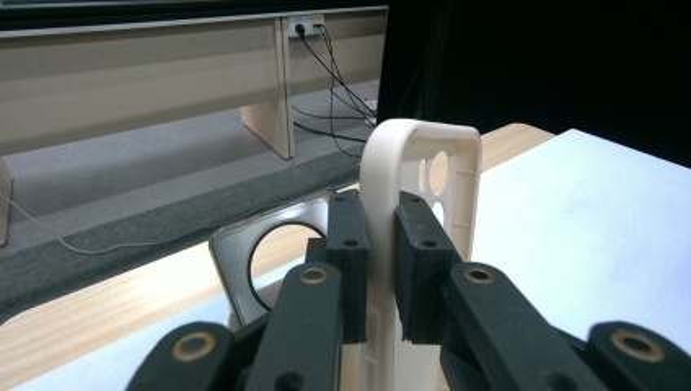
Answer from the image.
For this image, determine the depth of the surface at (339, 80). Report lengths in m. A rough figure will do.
1.71
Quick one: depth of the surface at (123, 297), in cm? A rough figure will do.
33
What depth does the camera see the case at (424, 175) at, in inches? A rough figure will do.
6
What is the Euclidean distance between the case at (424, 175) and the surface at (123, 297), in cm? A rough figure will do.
32
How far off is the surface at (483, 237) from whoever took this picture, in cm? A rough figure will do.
38
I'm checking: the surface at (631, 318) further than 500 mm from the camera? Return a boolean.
False
